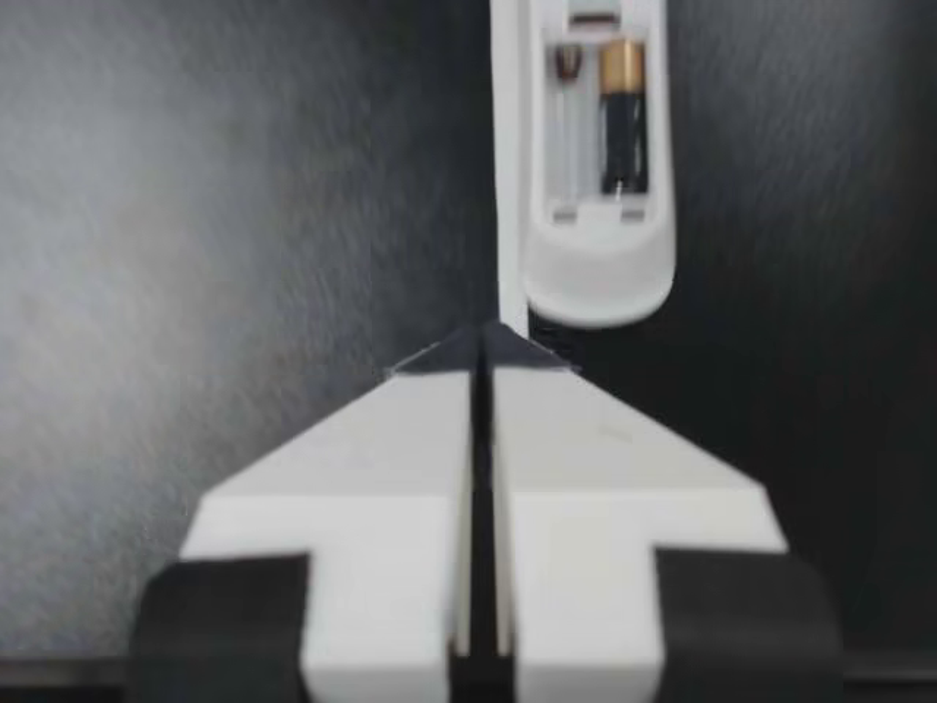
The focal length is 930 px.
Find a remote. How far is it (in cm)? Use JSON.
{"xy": [593, 280], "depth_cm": 27.8}
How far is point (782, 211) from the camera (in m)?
0.293
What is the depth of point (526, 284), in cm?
28.8
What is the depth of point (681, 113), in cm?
29.8
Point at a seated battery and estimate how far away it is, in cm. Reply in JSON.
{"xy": [622, 119], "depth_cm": 27.6}
